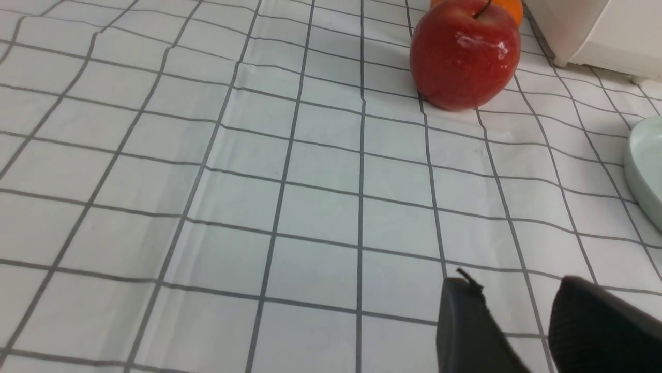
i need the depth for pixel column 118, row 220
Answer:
Pixel column 118, row 220 sits about 0.217 metres away.
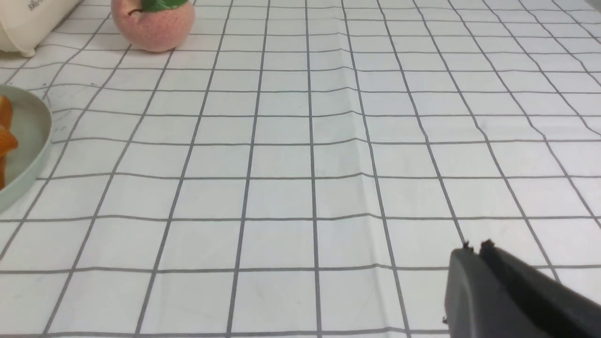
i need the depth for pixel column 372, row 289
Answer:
Pixel column 372, row 289 sits about 0.247 metres away.
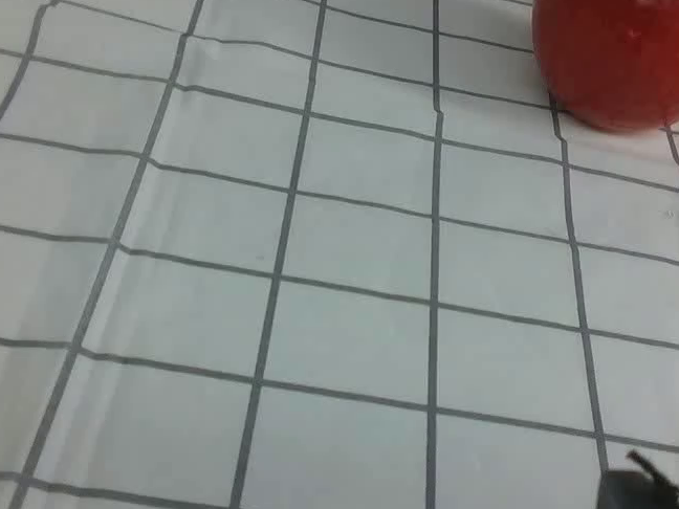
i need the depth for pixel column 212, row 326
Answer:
Pixel column 212, row 326 sits about 0.245 metres away.
